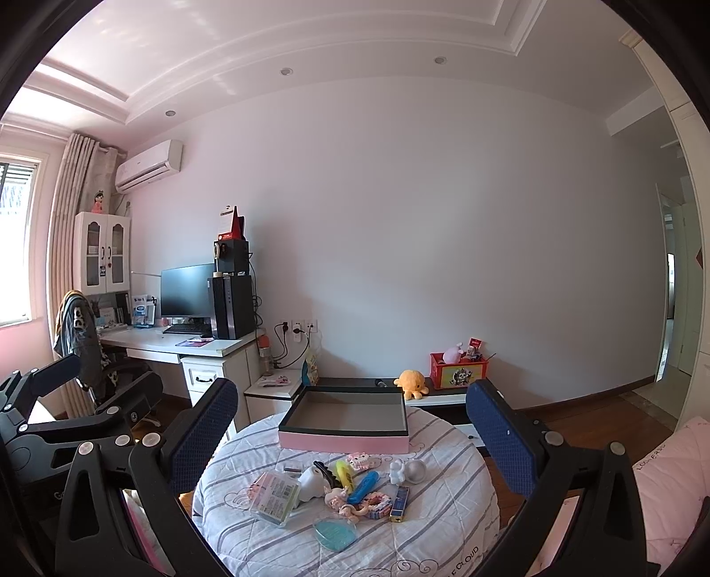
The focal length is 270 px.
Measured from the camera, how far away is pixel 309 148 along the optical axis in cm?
163.4

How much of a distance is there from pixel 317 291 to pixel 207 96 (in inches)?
71.40

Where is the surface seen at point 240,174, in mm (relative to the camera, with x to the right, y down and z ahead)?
(-786, -938, 1705)

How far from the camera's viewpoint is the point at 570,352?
1.534 metres

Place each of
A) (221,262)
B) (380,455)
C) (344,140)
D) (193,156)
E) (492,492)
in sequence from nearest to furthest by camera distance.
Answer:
(492,492)
(380,455)
(221,262)
(344,140)
(193,156)

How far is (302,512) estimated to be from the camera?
341mm

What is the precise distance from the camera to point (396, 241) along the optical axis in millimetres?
1627

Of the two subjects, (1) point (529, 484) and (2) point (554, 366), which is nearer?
(1) point (529, 484)

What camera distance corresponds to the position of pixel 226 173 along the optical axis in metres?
1.717

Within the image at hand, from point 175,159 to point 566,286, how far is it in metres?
3.179

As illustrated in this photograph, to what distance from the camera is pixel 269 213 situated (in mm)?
1702

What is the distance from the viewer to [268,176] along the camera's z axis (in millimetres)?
1682

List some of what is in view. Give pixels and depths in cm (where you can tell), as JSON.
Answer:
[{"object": "white cup", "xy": [311, 484], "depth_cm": 37.1}, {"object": "striped quilt", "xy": [444, 511], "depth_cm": 32.4}, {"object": "red box", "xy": [457, 371], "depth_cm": 144.7}, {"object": "teal heart-shaped dish", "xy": [335, 535], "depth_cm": 29.2}, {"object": "clear plastic case", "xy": [275, 495]}, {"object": "pink box", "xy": [344, 440], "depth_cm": 51.3}]

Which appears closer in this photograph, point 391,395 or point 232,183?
point 391,395

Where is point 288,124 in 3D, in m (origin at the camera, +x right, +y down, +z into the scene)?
(-0.444, -1.301, 1.631)

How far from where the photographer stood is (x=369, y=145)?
5.216 ft

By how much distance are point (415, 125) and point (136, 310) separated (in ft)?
8.752

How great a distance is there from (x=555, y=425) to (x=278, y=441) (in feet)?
6.278
